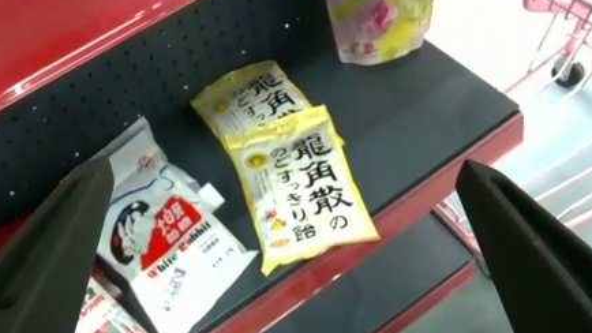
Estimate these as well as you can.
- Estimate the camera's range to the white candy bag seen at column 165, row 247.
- 48.3 cm.
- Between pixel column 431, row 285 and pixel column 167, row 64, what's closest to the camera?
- Pixel column 167, row 64.
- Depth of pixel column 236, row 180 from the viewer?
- 55.6 cm.
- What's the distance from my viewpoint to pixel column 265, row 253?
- 48.9 cm.
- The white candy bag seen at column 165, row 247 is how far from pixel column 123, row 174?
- 10.9 cm.
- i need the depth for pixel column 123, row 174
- 52.1 cm.
